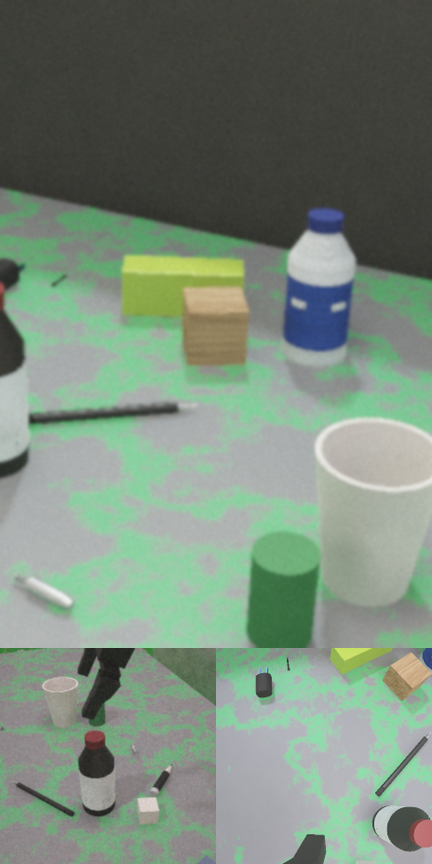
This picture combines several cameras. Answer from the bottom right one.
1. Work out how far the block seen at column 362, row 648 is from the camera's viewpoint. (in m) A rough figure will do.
0.36 m
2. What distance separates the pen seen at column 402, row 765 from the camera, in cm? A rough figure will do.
36 cm
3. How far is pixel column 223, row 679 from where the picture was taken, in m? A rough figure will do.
0.39 m
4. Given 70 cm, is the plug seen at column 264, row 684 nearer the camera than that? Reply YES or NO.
YES
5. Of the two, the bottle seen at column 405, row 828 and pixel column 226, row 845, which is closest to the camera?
the bottle seen at column 405, row 828
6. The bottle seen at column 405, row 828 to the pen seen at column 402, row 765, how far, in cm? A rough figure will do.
14 cm
